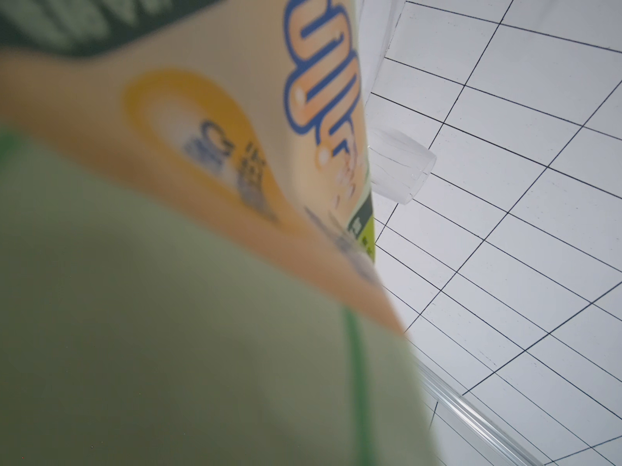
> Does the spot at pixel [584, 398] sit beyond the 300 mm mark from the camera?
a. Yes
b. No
a.
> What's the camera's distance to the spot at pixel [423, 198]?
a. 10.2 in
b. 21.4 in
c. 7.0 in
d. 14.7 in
b.
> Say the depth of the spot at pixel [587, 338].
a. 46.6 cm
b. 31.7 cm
a.
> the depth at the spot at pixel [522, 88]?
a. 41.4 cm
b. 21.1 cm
a.
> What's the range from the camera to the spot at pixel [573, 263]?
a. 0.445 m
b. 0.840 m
a.
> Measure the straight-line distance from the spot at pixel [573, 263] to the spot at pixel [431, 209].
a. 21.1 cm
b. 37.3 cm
a.
